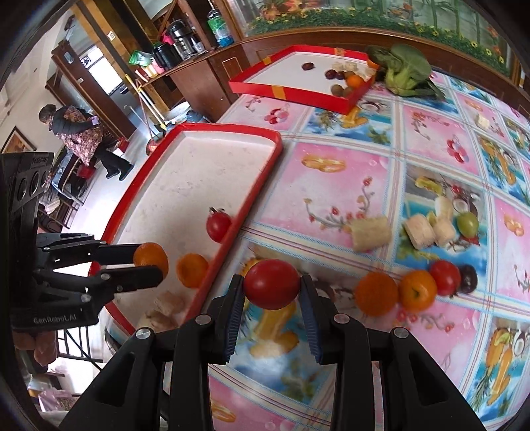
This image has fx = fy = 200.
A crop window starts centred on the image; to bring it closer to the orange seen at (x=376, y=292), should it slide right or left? right
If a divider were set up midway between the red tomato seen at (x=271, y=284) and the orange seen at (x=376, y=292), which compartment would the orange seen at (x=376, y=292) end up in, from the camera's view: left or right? right
